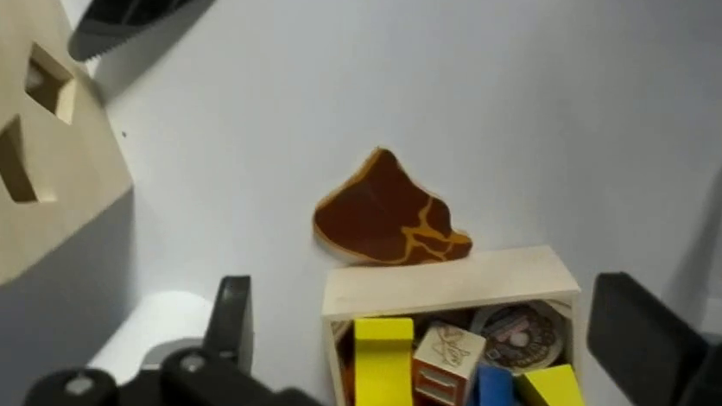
closer: the point at (594, 16) or the point at (223, 371)	The point at (223, 371)
the point at (167, 93) depth from viewpoint	35.8 cm
the point at (288, 311) camera depth	39.7 cm
camera depth of the point at (300, 368)	41.0 cm
the point at (210, 364) observed depth	11.2 cm
the point at (1, 397) depth estimate	42.7 cm
